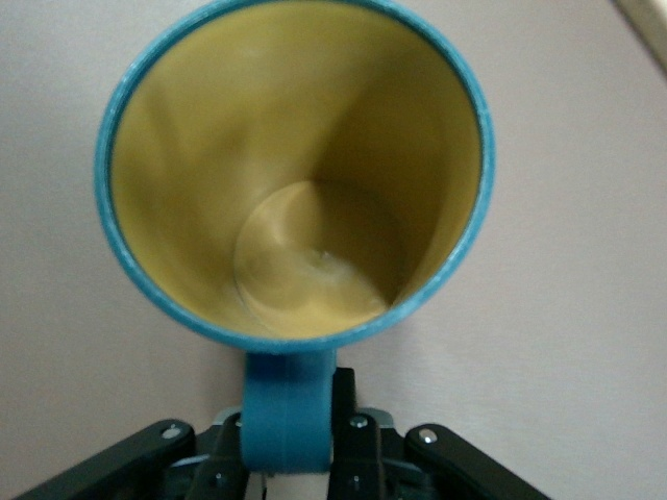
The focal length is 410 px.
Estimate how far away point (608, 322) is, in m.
0.19
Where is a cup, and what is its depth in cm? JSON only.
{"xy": [294, 168], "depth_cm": 15.9}
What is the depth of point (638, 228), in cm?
19.7
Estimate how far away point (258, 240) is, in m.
0.17
